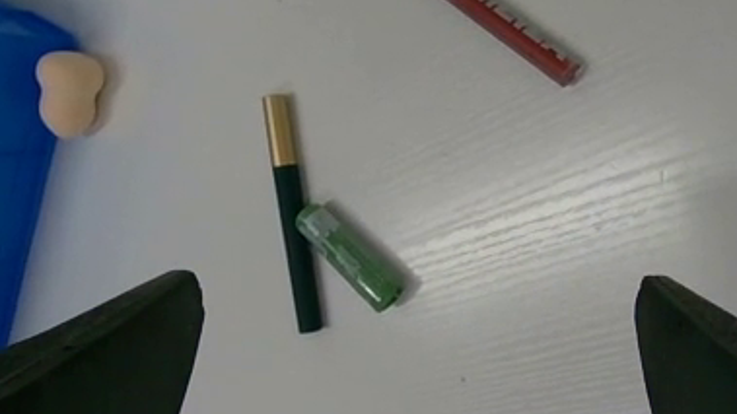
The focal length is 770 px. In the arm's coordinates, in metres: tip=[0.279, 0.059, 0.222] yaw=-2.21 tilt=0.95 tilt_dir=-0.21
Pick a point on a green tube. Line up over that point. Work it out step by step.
Green tube: at (347, 259)
Spot straight below the gripper: (677, 221)
Error right in the picture ≈ -0.161 m
Error up in the picture ≈ -0.025 m
Picture right, in the arm's axes = (cos(yaw), sin(yaw)) = (cos(-2.21), sin(-2.21)) = (-0.597, -0.803)
Picture up, in the arm's axes = (-sin(yaw), cos(yaw)) = (0.803, -0.597)
Move = error right × picture right + error up × picture up = -0.161 × (-0.597, -0.803) + (-0.025) × (0.803, -0.597) = (0.076, 0.144) m
New position = tip + move = (0.279, 0.059) + (0.076, 0.144) = (0.355, 0.203) m
Distance to move = √(0.076² + 0.144²) = 0.163 m
Lined up before the move (within 0.02 m)? 0.163 ≥ 0.02, so no
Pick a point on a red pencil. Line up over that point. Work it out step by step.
Red pencil: at (477, 0)
Spot straight below the gripper: (677, 221)
Error right in the picture ≈ -0.088 m
Error up in the picture ≈ 0.099 m
Picture right, in the arm's axes = (cos(yaw), sin(yaw)) = (cos(-2.21), sin(-2.21)) = (-0.597, -0.803)
Picture up, in the arm's axes = (-sin(yaw), cos(yaw)) = (0.803, -0.597)
Move = error right × picture right + error up × picture up = -0.088 × (-0.597, -0.803) + 0.099 × (0.803, -0.597) = (0.132, 0.012) m
New position = tip + move = (0.279, 0.059) + (0.132, 0.012) = (0.411, 0.071) m
Distance to move = √(0.132² + 0.012²) = 0.133 m
Lined up before the move (within 0.02 m)? 0.133 ≥ 0.02, so no
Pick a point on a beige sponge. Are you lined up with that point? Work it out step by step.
Beige sponge: at (69, 94)
Spot straight below the gripper: (677, 221)
Error right in the picture ≈ -0.364 m
Error up in the picture ≈ 0.067 m
Picture right, in the arm's axes = (cos(yaw), sin(yaw)) = (cos(-2.21), sin(-2.21)) = (-0.597, -0.803)
Picture up, in the arm's axes = (-sin(yaw), cos(yaw)) = (0.803, -0.597)
Move = error right × picture right + error up × picture up = -0.364 × (-0.597, -0.803) + 0.067 × (0.803, -0.597) = (0.271, 0.252) m
New position = tip + move = (0.279, 0.059) + (0.271, 0.252) = (0.550, 0.311) m
Distance to move = √(0.271² + 0.252²) = 0.370 m
Lined up (within 0.02 m)? 0.370 ≥ 0.02, so no
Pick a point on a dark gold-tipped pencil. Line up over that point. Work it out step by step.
Dark gold-tipped pencil: at (288, 220)
Spot straight below the gripper: (677, 221)
Error right in the picture ≈ -0.203 m
Error up in the picture ≈ -0.007 m
Picture right, in the arm's axes = (cos(yaw), sin(yaw)) = (cos(-2.21), sin(-2.21)) = (-0.597, -0.803)
Picture up, in the arm's axes = (-sin(yaw), cos(yaw)) = (0.803, -0.597)
Move = error right × picture right + error up × picture up = -0.203 × (-0.597, -0.803) + (-0.007) × (0.803, -0.597) = (0.116, 0.167) m
New position = tip + move = (0.279, 0.059) + (0.116, 0.167) = (0.395, 0.226) m
Distance to move = √(0.116² + 0.167²) = 0.203 m
Lined up before the move (within 0.02 m)? 0.203 ≥ 0.02, so no
